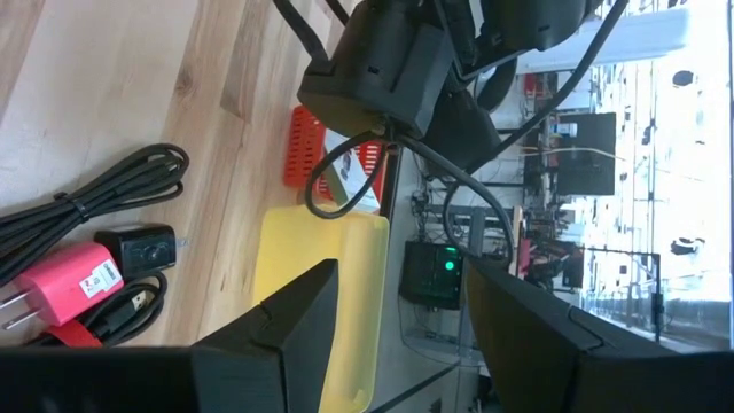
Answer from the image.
Operator: If you swept your gaze across the photo from one side edge to the other, which edge, right or left, should you start from to reach the red-pink plug as late as possible?
A) left
B) right
Robot: B)
Operator: Quick one, camera's view: which side of the red-pink plug is closer to the gripper, left or right?
A) left
B) right
Robot: B)
